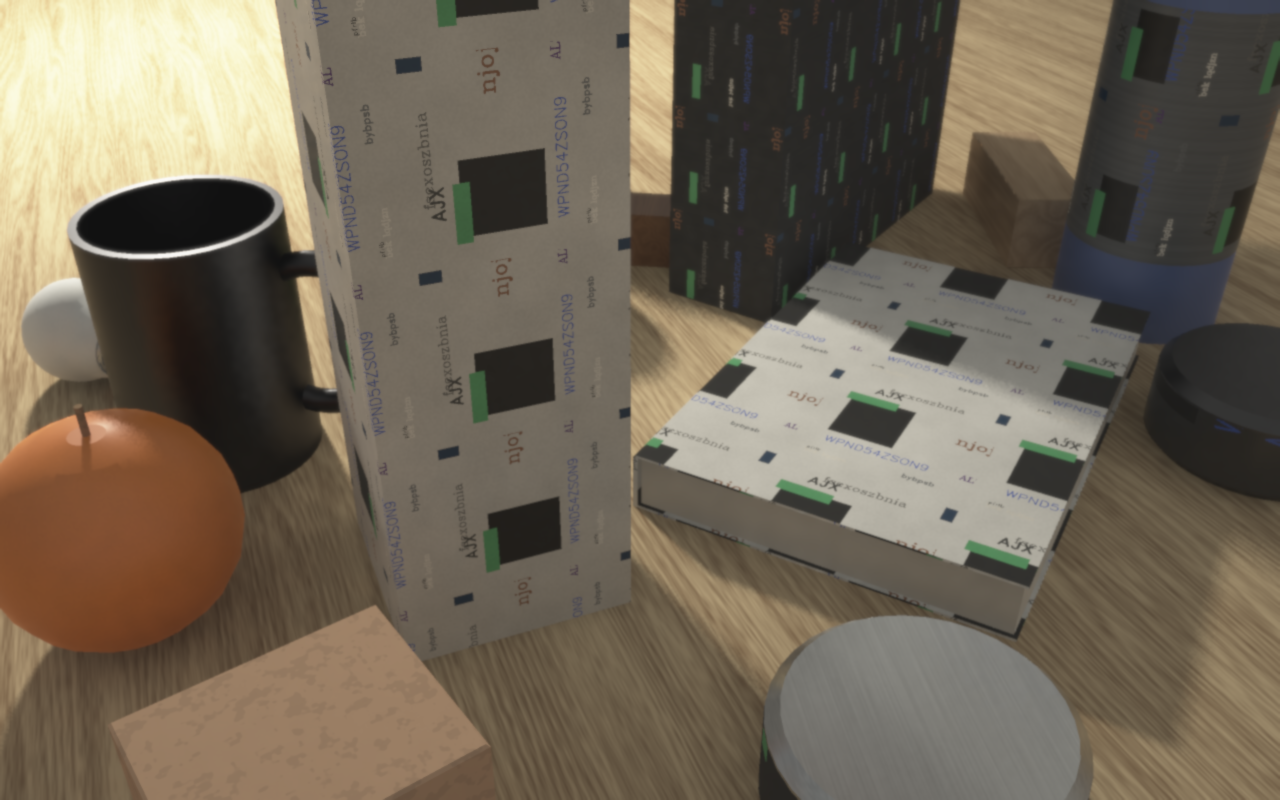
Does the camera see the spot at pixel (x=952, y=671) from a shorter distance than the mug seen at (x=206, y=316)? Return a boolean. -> true
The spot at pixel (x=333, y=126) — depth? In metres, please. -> about 0.277 meters
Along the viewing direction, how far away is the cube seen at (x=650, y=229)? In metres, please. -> about 0.601 meters
